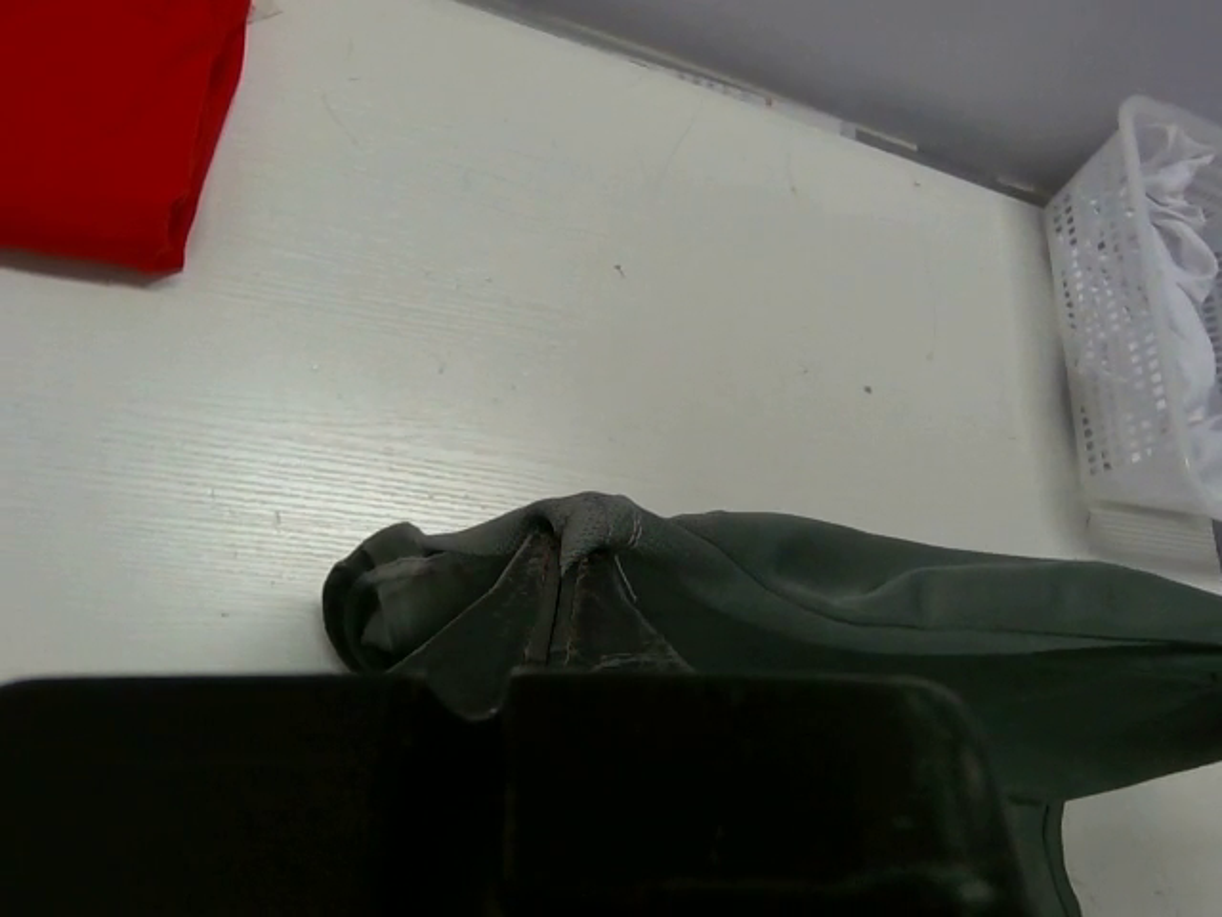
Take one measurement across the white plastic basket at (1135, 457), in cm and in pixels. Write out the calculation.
Real size ≈ 32.1 cm
Edge pixels: (1133, 98), (1133, 505)
Size in the image = 505 - 98 = 407 px
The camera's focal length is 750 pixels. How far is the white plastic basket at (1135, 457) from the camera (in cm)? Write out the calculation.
Distance = focal length · real size / size in the image = 750 · 32.1 / 407 = 59.2 cm
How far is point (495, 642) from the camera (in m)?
0.090
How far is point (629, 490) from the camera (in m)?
0.458
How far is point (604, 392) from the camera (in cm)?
46.7
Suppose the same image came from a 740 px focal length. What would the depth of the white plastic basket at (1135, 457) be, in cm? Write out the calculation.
Distance = focal length · real size / size in the image = 740 · 32.1 / 407 = 58.4 cm
